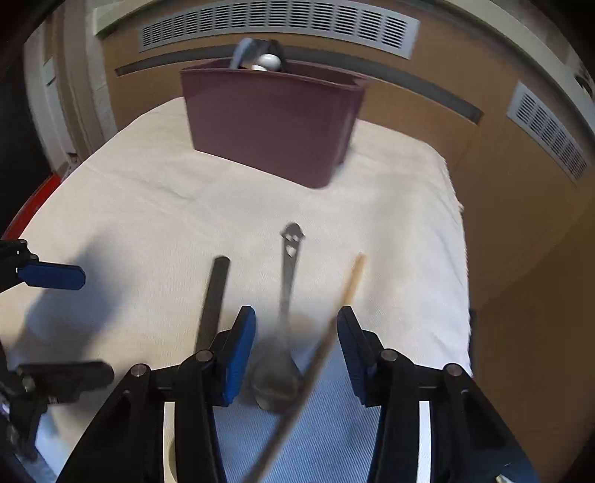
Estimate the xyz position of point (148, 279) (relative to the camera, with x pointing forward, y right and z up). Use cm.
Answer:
(14.6, -11.1, -2.1)

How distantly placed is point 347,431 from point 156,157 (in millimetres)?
333

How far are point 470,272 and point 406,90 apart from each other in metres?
0.52

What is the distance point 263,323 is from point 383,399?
9.1cm

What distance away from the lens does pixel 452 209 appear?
8.70 inches

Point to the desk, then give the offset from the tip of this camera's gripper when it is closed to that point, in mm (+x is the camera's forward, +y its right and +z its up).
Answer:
(156, 207), offset (57, -134, 79)

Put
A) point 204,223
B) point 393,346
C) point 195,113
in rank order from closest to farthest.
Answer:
point 393,346 → point 204,223 → point 195,113

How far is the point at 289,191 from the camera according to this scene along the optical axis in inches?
8.36

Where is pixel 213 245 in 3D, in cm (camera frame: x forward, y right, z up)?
(16.9, -6.4, 0.5)

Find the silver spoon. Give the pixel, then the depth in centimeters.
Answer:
[284, 319], 14.3 centimeters

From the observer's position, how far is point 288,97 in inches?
5.95

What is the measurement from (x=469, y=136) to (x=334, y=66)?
262mm

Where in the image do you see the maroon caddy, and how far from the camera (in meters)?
(268, 123), 0.179 meters

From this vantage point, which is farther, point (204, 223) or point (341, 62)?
point (341, 62)

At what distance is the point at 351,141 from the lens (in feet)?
0.93

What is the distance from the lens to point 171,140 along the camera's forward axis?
256 millimetres

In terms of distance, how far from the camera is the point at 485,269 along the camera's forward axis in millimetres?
479

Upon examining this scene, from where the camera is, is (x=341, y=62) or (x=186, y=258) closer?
(x=186, y=258)

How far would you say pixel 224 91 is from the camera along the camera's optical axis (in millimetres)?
166

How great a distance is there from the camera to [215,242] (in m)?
0.17
